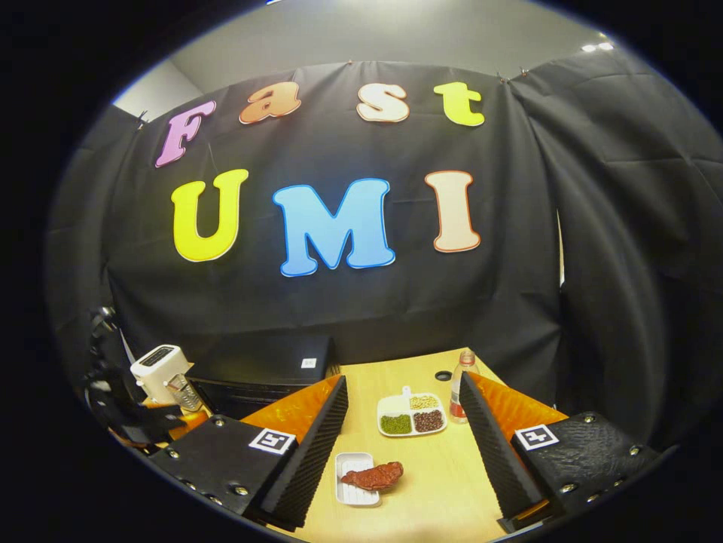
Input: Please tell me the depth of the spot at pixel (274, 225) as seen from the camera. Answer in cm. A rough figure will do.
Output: 67 centimeters
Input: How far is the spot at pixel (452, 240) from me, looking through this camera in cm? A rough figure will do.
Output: 70 centimeters
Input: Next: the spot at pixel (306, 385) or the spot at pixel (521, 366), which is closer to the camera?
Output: the spot at pixel (306, 385)
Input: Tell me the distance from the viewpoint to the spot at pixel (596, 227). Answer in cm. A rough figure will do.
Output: 47 centimeters
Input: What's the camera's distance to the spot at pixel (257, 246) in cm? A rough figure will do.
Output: 68 centimeters
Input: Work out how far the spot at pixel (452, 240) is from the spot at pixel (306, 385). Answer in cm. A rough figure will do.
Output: 60 centimeters
